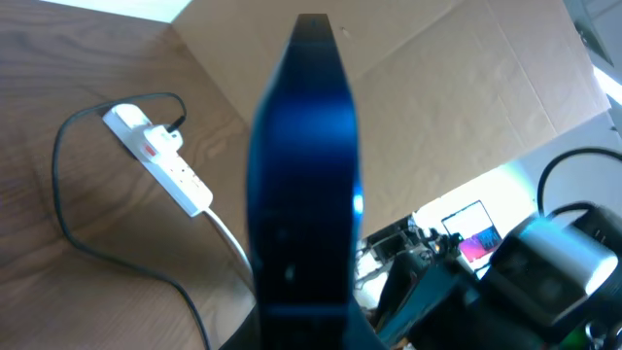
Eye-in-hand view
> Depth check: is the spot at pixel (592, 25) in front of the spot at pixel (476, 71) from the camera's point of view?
no
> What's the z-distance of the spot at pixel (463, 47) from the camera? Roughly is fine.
~30 inches
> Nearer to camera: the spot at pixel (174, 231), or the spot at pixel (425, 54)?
the spot at pixel (174, 231)
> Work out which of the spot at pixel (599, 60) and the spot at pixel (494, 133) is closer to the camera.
the spot at pixel (494, 133)
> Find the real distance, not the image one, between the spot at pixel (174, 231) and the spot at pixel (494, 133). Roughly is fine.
~31 inches
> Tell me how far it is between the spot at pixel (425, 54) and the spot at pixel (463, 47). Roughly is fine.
~3 inches
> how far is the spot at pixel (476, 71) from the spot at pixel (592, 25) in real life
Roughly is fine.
~122 inches
